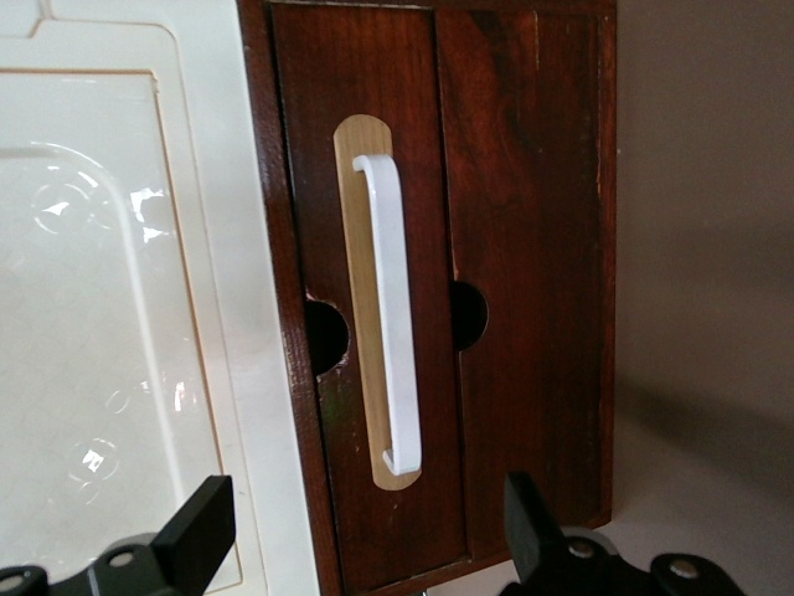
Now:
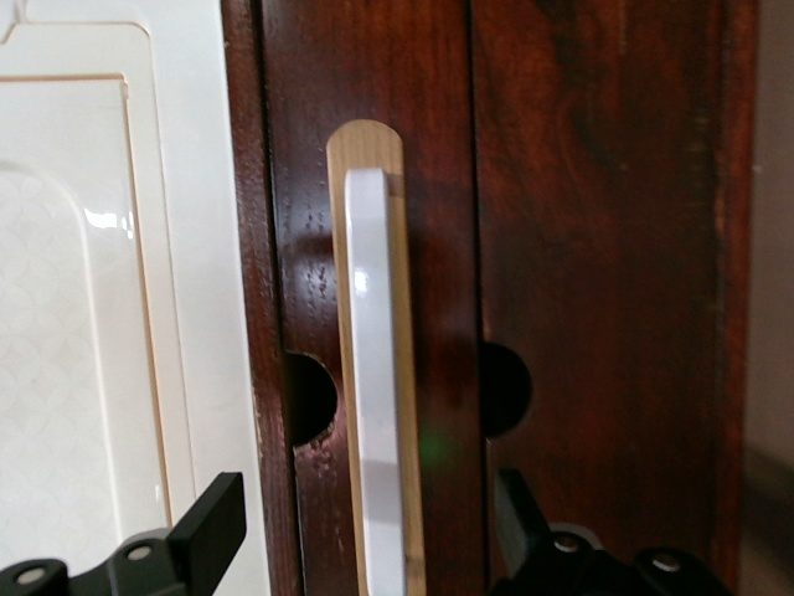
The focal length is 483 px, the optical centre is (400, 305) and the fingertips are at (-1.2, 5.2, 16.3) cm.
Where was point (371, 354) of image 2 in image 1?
[393, 293]
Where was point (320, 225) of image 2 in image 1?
[330, 198]
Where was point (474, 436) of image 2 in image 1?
[449, 351]
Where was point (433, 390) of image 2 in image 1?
[418, 319]
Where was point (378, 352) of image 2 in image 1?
[396, 295]
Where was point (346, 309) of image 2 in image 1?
[358, 263]
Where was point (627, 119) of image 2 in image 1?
[542, 116]
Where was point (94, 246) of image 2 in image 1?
[134, 221]
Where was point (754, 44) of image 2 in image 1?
[615, 65]
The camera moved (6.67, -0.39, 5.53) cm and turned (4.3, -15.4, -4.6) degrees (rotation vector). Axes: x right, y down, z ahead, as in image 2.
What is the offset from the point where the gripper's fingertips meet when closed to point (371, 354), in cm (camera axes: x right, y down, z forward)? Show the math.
In image 1: (393, 293)
Lens distortion: small
With the camera's turn undone = (393, 293) rotated by (-4.3, 15.4, 4.6) degrees = (525, 334)
Shift in x = 525 - 371 = 154 px
Pixels from centre = 525 - 400 = 125 px
Depth = (focal length * move right - pixels from centre * move ahead) / shift = (483 * 6.67 - 125 * 5.53) / 154 = (3221.61 - 691.25) / 154 = 2530.36 / 154 = 16.4 cm
Right of the camera = (x - centre x) * depth / focal length = (371 - 400) * 16.4 / 483 = -1.0 cm
Down from the camera = (y - centre y) * depth / focal length = (354 - 305) * 16.4 / 483 = 1.7 cm
From the fingertips = (right, down, depth) - fingertips = (-1.0, 1.7, 16.4) - (-1.2, 5.2, 16.3) = (0.2, -3.5, 0.1) cm
If I closed now, would that point be between the fingertips? no
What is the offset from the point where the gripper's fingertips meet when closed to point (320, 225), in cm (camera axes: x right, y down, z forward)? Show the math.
In image 1: (330, 198)
Lens distortion: small
With the camera's turn undone = (330, 198) rotated by (-4.3, 15.4, 4.6) degrees = (468, 236)
Shift in x = 468 - 320 = 148 px
Pixels from centre = 468 - 400 = 68 px
Depth = (focal length * move right - pixels from centre * move ahead) / shift = (483 * 6.67 - 68 * 5.53) / 148 = (3221.61 - 376.04) / 148 = 2845.57 / 148 = 19.2 cm
Right of the camera = (x - centre x) * depth / focal length = (320 - 400) * 19.2 / 483 = -3.2 cm
Down from the camera = (y - centre y) * depth / focal length = (225 - 305) * 19.2 / 483 = -3.2 cm
From the fingertips = (right, down, depth) - fingertips = (-3.2, -3.2, 19.2) - (-1.2, 5.2, 16.3) = (-2.0, -8.4, 2.9) cm
If I closed now, would that point be between the fingertips? no
